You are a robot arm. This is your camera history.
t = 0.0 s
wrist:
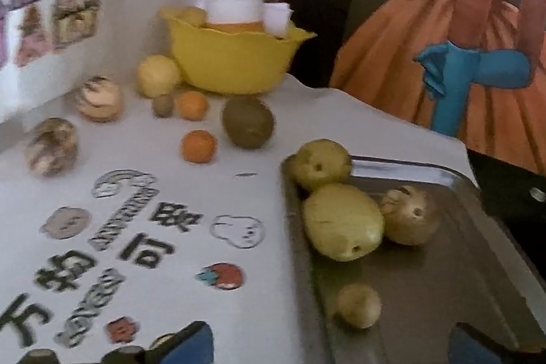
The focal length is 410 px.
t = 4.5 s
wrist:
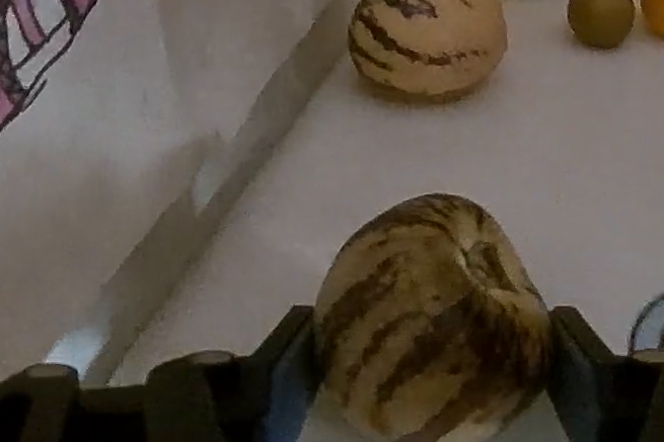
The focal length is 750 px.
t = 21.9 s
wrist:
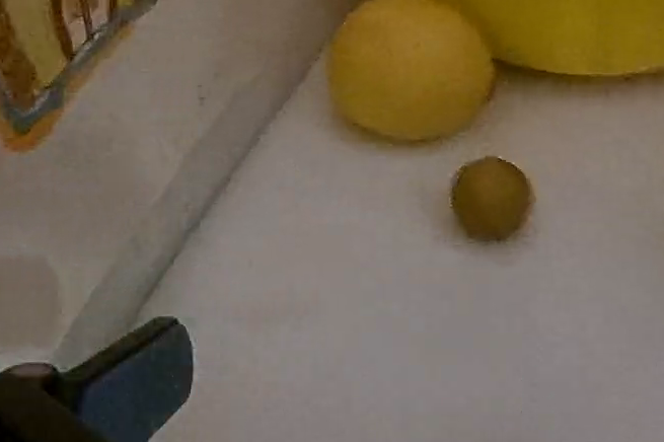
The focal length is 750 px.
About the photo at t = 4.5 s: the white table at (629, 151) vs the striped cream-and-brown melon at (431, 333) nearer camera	the striped cream-and-brown melon
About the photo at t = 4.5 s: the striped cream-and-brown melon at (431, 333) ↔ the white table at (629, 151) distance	13 cm
